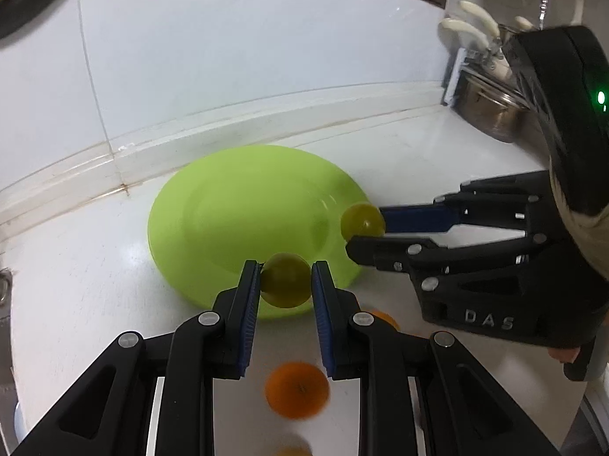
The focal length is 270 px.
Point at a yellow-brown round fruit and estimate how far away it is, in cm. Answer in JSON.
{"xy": [284, 287], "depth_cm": 12.2}
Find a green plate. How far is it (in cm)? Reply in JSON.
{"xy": [236, 206], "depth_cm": 27.3}
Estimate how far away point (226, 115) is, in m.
0.330
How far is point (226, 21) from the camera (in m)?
0.250
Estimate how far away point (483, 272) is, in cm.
8.1
